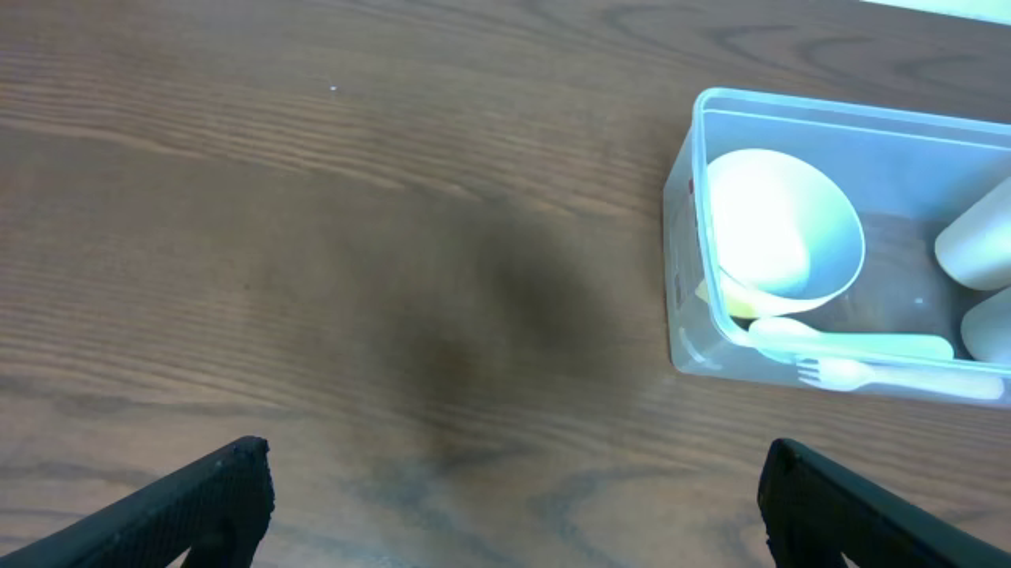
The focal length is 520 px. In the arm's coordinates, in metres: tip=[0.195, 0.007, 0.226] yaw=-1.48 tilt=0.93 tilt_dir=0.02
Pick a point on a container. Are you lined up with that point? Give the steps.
Container: at (683, 254)
Going straight down, the gripper lands at: (469, 518)
Offset right in the picture: about 0.133 m
Offset up in the picture: about 0.160 m
Picture right, in the arm's axes = (cos(yaw), sin(yaw)) = (cos(-1.48), sin(-1.48)) = (0.091, -0.996)
Picture up, in the arm's axes = (-sin(yaw), cos(yaw)) = (0.996, 0.091)
Move = offset right * picture right + offset up * picture up = 0.133 * (0.091, -0.996) + 0.160 * (0.996, 0.091) = (0.171, -0.118) m
Target = tip + move = (0.195, 0.007) + (0.171, -0.118) = (0.366, -0.111) m
Distance to move = sqrt(0.171^2 + (-0.118)^2) = 0.208 m
Lined up (within 0.02 m)? 0.208 >= 0.02, so no
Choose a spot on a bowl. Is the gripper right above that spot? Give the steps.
Bowl: at (782, 223)
Going straight down, the gripper lands at: (469, 518)
Offset right in the picture: about 0.224 m
Offset up in the picture: about 0.203 m
Picture right, in the arm's axes = (cos(yaw), sin(yaw)) = (cos(-1.48), sin(-1.48)) = (0.091, -0.996)
Picture up, in the arm's axes = (-sin(yaw), cos(yaw)) = (0.996, 0.091)
Move = offset right * picture right + offset up * picture up = 0.224 * (0.091, -0.996) + 0.203 * (0.996, 0.091) = (0.223, -0.205) m
Target = tip + move = (0.195, 0.007) + (0.223, -0.205) = (0.418, -0.198) m
Distance to move = sqrt(0.223^2 + (-0.205)^2) = 0.303 m
Lined up (within 0.02 m)? 0.303 >= 0.02, so no
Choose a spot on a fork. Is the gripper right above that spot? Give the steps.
Fork: at (877, 374)
Going straight down, the gripper lands at: (469, 518)
Offset right in the picture: about 0.246 m
Offset up in the picture: about 0.081 m
Picture right, in the arm's axes = (cos(yaw), sin(yaw)) = (cos(-1.48), sin(-1.48)) = (0.091, -0.996)
Picture up, in the arm's axes = (-sin(yaw), cos(yaw)) = (0.996, 0.091)
Move = offset right * picture right + offset up * picture up = 0.246 * (0.091, -0.996) + 0.081 * (0.996, 0.091) = (0.103, -0.238) m
Target = tip + move = (0.195, 0.007) + (0.103, -0.238) = (0.298, -0.231) m
Distance to move = sqrt(0.103^2 + (-0.238)^2) = 0.259 m
Lined up (within 0.02 m)? 0.259 >= 0.02, so no
